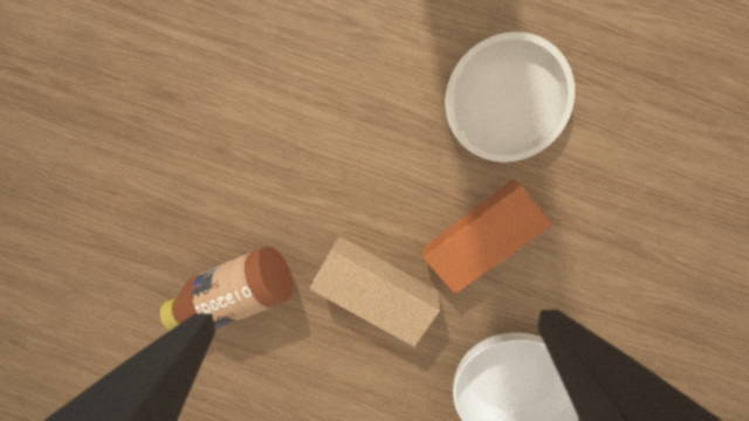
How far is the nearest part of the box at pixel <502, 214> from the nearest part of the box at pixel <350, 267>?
17 mm
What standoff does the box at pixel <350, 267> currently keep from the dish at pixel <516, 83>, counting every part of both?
127 mm
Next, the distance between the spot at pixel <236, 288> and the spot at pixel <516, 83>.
285 mm
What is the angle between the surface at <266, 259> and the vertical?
0 deg
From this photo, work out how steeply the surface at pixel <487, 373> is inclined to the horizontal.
0 deg
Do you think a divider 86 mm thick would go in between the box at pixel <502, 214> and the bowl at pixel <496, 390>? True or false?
false
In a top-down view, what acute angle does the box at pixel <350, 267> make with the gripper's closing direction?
30 deg
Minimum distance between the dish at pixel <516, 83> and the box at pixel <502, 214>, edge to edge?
18 mm
